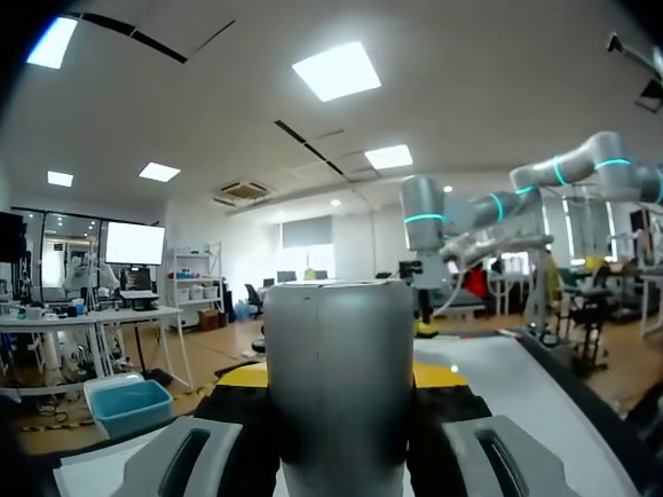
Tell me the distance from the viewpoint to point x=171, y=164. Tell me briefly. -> Somewhere near 283 cm.
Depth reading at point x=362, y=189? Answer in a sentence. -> The camera is 453 cm from point x=362, y=189.
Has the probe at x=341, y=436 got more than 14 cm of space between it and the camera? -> No.
